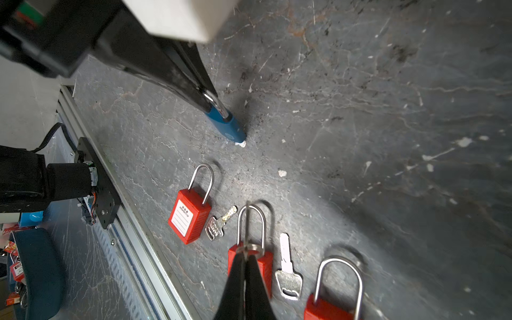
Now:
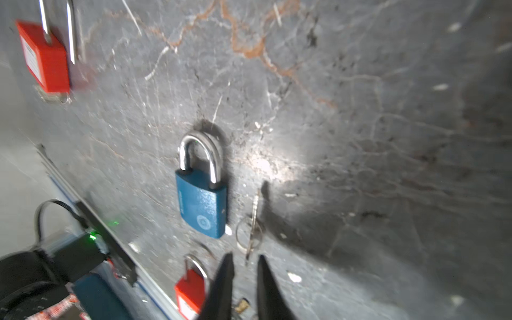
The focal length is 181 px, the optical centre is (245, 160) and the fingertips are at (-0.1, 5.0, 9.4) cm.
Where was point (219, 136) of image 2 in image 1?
[262, 76]
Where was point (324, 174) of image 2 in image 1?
[317, 97]
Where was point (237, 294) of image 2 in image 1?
[229, 204]
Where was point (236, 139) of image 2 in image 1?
[273, 78]
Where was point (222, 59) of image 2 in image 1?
[280, 35]
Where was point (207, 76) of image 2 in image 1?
[268, 42]
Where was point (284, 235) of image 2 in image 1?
[284, 140]
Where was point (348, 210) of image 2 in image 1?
[325, 117]
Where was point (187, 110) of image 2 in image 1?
[247, 59]
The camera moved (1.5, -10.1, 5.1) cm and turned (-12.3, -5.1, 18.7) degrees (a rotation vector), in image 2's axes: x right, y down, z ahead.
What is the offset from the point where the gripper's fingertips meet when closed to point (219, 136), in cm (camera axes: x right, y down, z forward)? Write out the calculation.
In image 1: (262, 76)
Lens distortion: small
With the camera's turn undone = (262, 76) rotated by (12.3, 5.1, -18.7) degrees = (243, 19)
Parallax in y = 19 − 136 = -117 px
Pixels from centre = 19 − 160 = -141 px
Depth = (focal length × move down − pixels from centre × move ahead) ÷ parallax = (181 × (-10.1) − (-141) × 5.1) ÷ (-117) = (-1828.1 − (-719.1)) ÷ (-117) = -1109 ÷ (-117) = 9.5 cm
Right of the camera ≈ -1.4 cm
Down from the camera ≈ -1.1 cm
From the fingertips = (right, down, depth) − fingertips = (-1.4, -1.1, 9.5) − (-0.1, 5.0, 9.4) = (-1.3, -6.1, 0.1) cm
Would closing now pinch that exact spot? no
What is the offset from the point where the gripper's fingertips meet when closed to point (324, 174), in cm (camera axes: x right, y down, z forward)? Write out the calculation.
In image 1: (317, 97)
Lens distortion: small
With the camera's turn undone = (317, 97) rotated by (12.3, 5.1, -18.7) degrees = (311, 19)
Parallax in y = 19 − 174 = -155 px
Pixels from centre = 19 − 160 = -141 px
Depth = (focal length × move down − pixels from centre × move ahead) ÷ parallax = (181 × (-10.1) − (-141) × 5.1) ÷ (-155) = (-1828.1 − (-719.1)) ÷ (-155) = -1109 ÷ (-155) = 7.2 cm
Right of the camera = (x − centre x) × depth ÷ focal length = (324 − 245) × 7.2 ÷ 181 = 3.1 cm
Down from the camera = (y − centre y) × depth ÷ focal length = (174 − 160) × 7.2 ÷ 181 = 0.6 cm
From the fingertips = (right, down, depth) − fingertips = (3.1, 0.6, 7.2) − (-0.1, 5.0, 9.4) = (3.2, -4.4, -2.2) cm
Would closing now pinch that exact spot? no
